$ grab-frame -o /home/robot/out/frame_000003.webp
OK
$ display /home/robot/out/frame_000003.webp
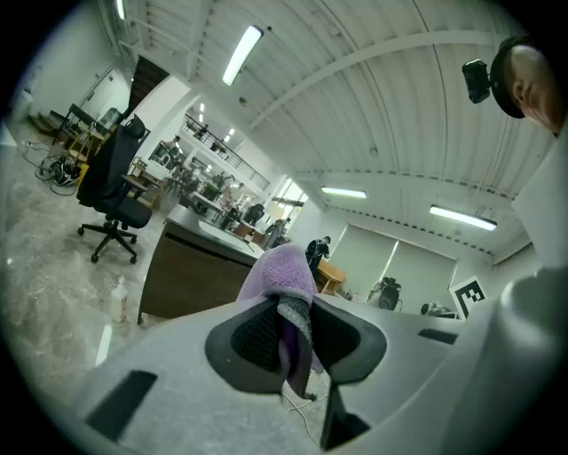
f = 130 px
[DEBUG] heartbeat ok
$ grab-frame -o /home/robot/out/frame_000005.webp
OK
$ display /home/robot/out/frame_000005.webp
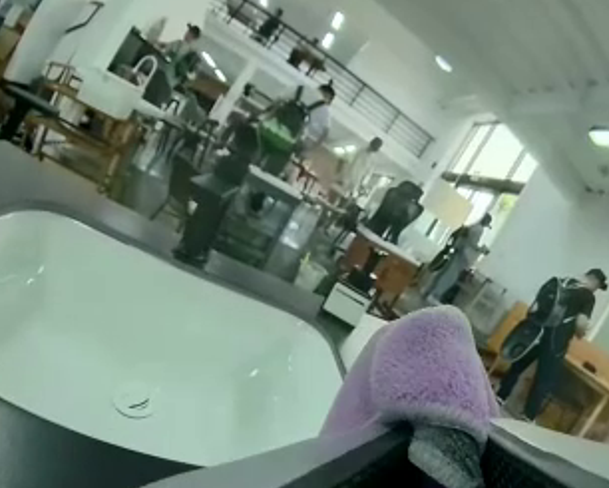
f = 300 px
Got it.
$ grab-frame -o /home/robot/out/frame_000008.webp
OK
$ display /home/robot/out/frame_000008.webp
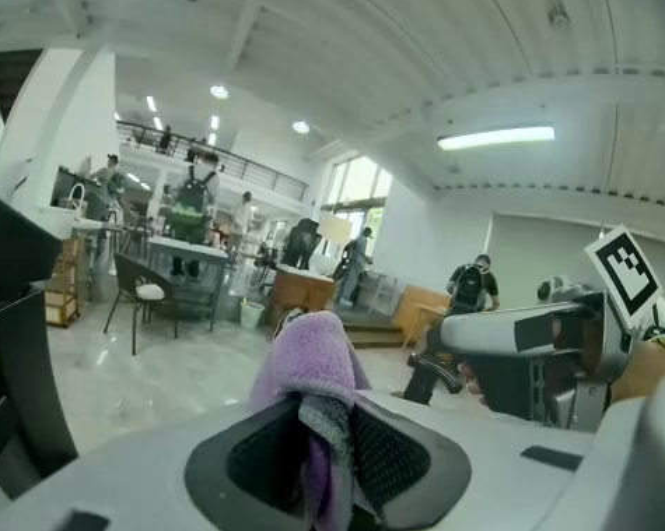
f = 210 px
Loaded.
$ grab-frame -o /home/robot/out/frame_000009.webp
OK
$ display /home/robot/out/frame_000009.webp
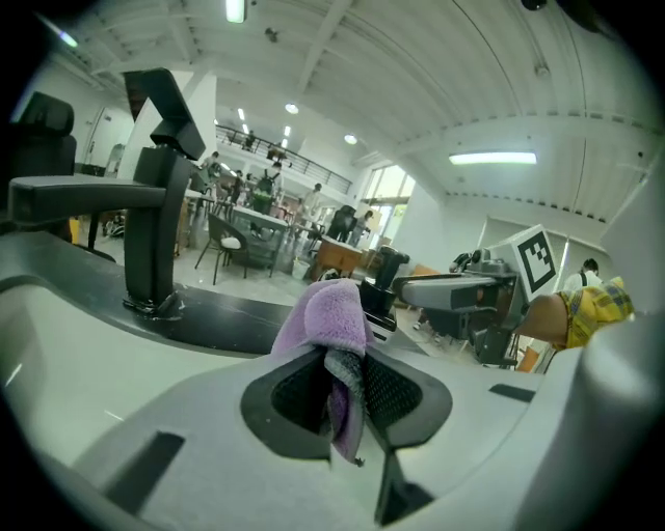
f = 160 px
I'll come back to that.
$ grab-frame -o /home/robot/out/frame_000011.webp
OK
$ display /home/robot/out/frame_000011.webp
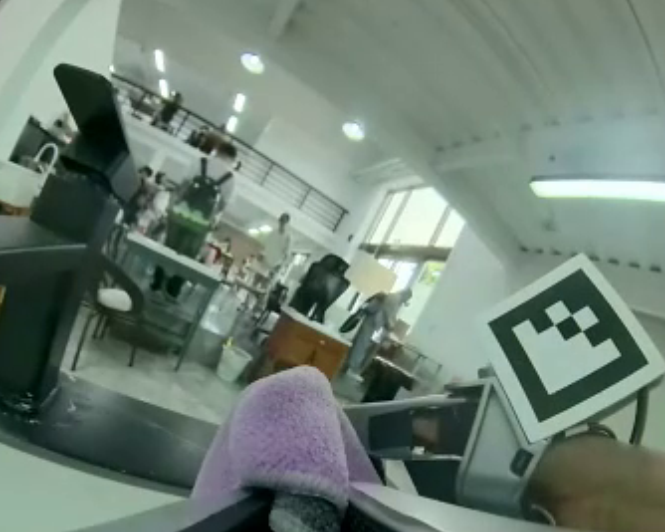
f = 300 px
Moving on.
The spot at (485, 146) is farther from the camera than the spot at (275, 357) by thirty-five centimetres.
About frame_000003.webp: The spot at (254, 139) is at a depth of three hundred nine centimetres.
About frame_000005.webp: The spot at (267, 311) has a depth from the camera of forty-seven centimetres.
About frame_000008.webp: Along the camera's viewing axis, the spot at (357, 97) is two hundred twenty-two centimetres out.
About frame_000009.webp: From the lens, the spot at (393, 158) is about two hundred sixty-three centimetres away.
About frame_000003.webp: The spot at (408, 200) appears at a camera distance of two hundred thirty-four centimetres.
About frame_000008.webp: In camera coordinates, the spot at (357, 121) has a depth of two hundred sixty-nine centimetres.
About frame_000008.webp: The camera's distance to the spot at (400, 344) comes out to three hundred sixteen centimetres.
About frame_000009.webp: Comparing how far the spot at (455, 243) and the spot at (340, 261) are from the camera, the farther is the spot at (455, 243).
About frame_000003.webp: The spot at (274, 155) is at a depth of three hundred fifty-five centimetres.
